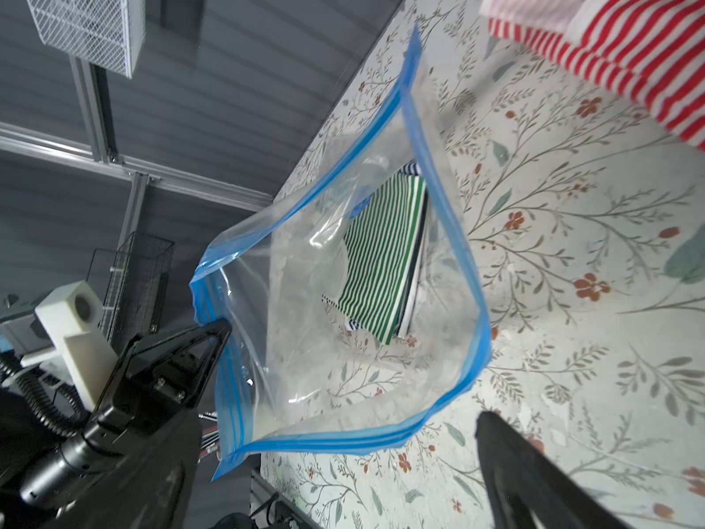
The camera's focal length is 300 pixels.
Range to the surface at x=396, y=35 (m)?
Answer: 0.451 meters
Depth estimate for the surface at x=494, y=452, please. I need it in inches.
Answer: 3.3 inches
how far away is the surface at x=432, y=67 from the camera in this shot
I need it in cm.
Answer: 37.5 centimeters
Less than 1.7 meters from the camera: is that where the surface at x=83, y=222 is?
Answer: yes
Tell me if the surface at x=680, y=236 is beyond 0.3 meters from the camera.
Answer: no
